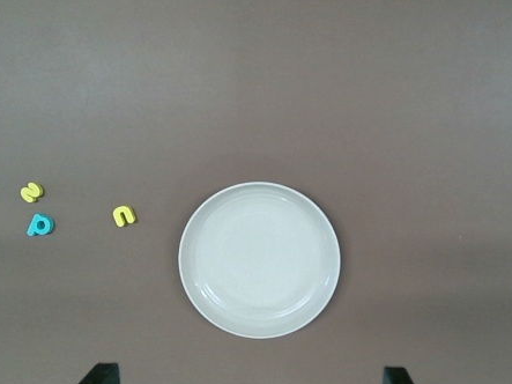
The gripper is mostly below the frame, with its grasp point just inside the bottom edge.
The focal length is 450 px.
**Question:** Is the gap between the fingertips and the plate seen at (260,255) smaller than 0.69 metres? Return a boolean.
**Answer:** True

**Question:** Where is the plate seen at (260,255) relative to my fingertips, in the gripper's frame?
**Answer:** 0.016 metres left, 0.039 metres down, 0.401 metres forward

